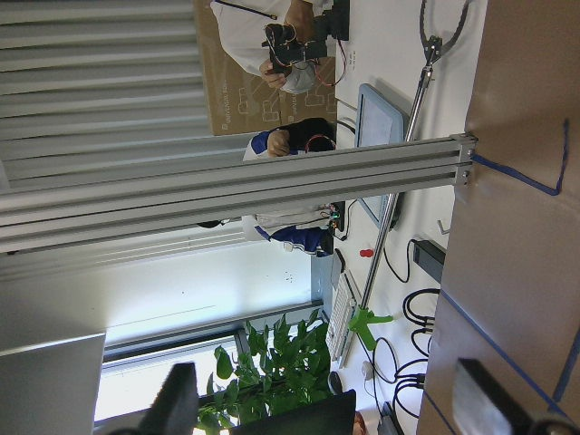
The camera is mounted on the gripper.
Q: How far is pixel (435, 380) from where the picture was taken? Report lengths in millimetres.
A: 768 millimetres
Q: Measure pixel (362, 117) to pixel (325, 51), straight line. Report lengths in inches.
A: 9.6 inches
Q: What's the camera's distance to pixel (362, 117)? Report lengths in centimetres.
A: 99.1 centimetres
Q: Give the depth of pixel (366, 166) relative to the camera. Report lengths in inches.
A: 20.9 inches
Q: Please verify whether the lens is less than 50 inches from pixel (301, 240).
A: No
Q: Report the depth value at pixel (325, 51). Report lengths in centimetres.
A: 110.5 centimetres
